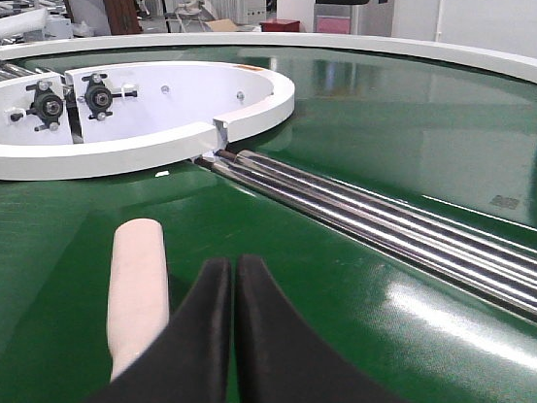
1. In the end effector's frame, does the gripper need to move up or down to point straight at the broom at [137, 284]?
Move the gripper down.
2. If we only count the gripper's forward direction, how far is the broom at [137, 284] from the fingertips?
Around 161mm to go.
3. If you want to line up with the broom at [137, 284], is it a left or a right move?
I'd say left.
